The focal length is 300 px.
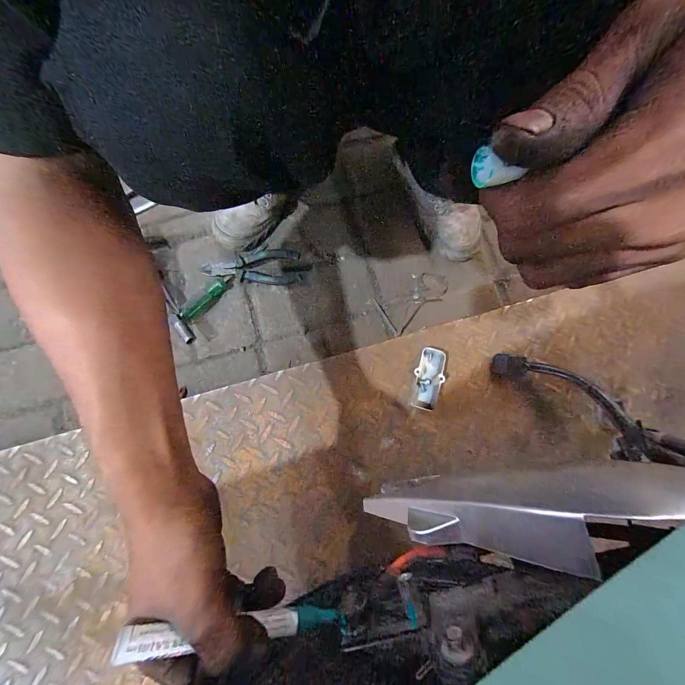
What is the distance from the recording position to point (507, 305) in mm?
513

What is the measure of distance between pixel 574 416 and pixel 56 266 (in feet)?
2.132

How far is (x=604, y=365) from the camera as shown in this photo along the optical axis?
19.70 inches

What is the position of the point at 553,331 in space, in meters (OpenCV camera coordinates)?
(0.357, -0.019, 0.505)

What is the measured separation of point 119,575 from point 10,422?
0.283 m

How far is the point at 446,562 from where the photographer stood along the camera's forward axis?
262 mm

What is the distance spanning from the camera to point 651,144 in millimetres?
91

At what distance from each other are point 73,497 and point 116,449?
1.257 ft

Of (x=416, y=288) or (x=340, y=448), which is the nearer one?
(x=340, y=448)

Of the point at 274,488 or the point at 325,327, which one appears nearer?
the point at 274,488

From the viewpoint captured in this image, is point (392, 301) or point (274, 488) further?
point (392, 301)

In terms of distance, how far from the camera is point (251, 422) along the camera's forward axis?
0.464 meters

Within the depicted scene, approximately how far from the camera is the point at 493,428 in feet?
1.545

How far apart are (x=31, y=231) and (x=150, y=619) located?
0.245 metres

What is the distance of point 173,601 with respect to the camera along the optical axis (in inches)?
6.54

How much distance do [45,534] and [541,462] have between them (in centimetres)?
72.9

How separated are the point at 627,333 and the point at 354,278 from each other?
1.560ft

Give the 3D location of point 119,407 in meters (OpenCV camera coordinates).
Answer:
(-0.145, 0.042, 0.194)

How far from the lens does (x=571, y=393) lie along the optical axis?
0.490m

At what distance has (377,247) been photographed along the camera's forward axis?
52.6 cm

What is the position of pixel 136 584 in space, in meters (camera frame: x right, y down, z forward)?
(-0.120, 0.142, 0.175)
